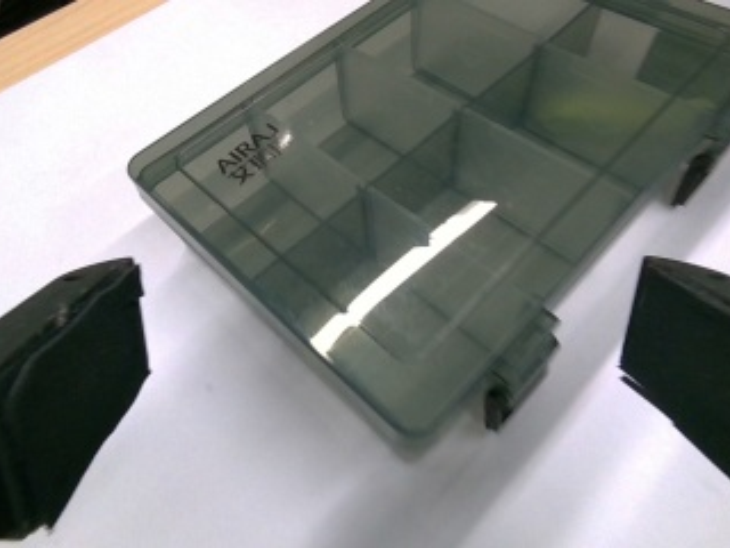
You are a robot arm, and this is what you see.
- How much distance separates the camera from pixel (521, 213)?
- Looks like 19 centimetres.
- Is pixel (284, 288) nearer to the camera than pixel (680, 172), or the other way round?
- That's pixel (284, 288).
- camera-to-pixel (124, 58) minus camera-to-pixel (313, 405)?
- 11 centimetres, approximately.
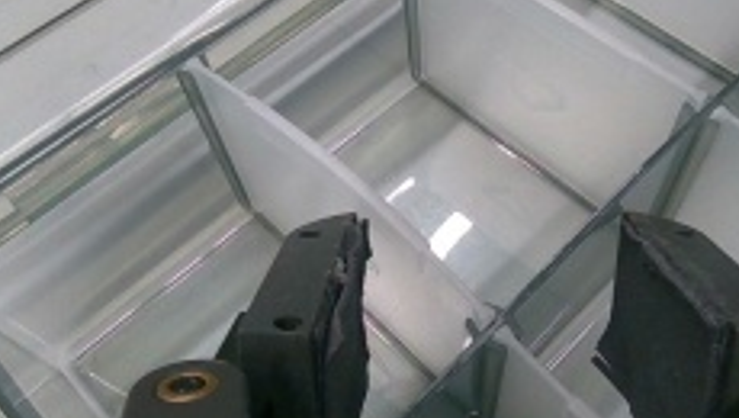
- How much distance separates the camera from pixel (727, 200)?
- Looks like 11 centimetres.
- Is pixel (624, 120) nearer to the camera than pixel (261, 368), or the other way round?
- That's pixel (261, 368).
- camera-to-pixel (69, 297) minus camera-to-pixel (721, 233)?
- 2 centimetres, approximately.
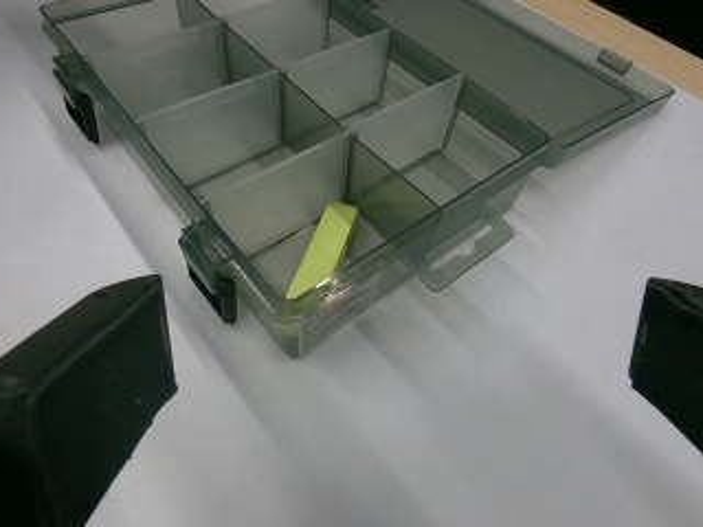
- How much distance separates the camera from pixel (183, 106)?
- Looks like 18 centimetres.
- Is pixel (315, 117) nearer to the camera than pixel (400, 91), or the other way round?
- That's pixel (315, 117).
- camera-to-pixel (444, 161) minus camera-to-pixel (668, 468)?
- 8 centimetres, approximately.
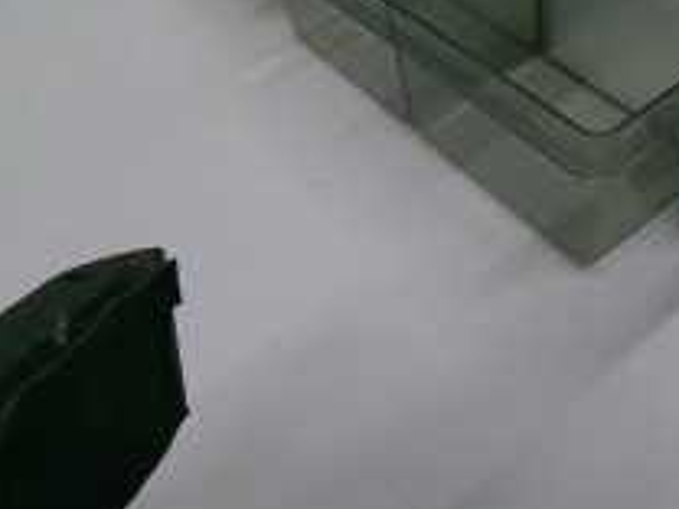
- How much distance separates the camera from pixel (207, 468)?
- Looks like 15 centimetres.
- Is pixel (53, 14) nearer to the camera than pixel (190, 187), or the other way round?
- That's pixel (190, 187).
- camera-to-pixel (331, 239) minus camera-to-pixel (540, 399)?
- 4 centimetres, approximately.
